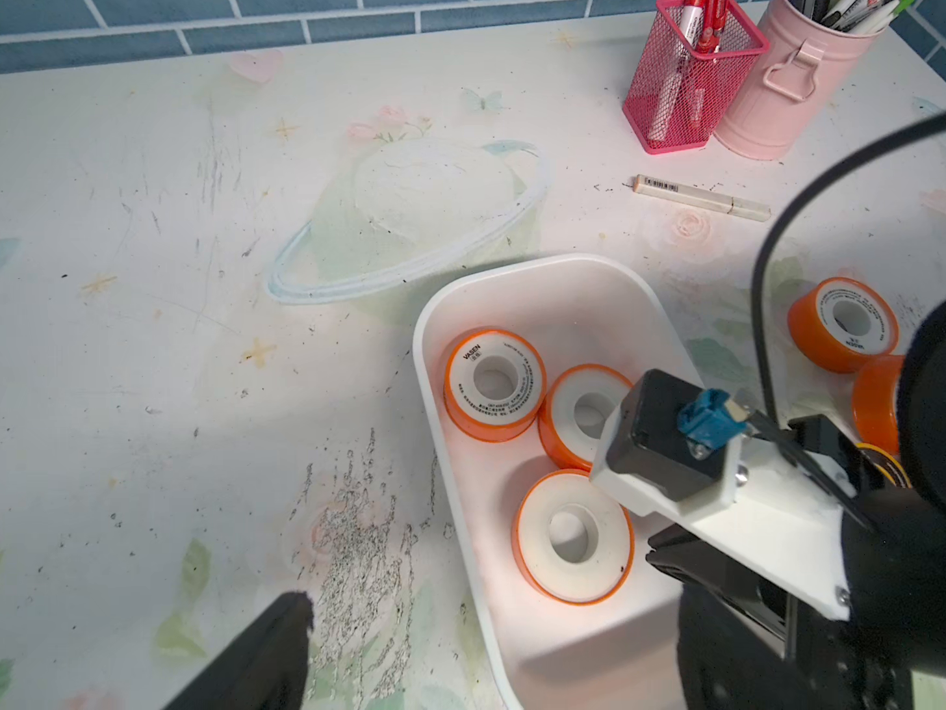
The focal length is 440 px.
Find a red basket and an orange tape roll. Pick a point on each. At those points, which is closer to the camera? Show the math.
Red basket: at (685, 85), depth ≈ 39.1 cm
Orange tape roll: at (841, 321), depth ≈ 35.2 cm
Compare the depths: 35.2 < 39.1
Closer to the camera: orange tape roll
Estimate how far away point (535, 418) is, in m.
0.318
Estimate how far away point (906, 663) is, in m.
0.137
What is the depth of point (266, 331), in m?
0.330
